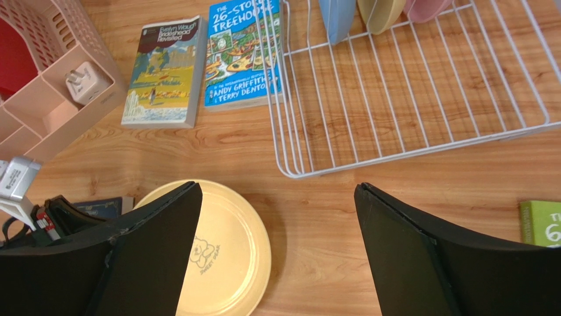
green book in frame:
Yes
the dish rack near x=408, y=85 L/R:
Right
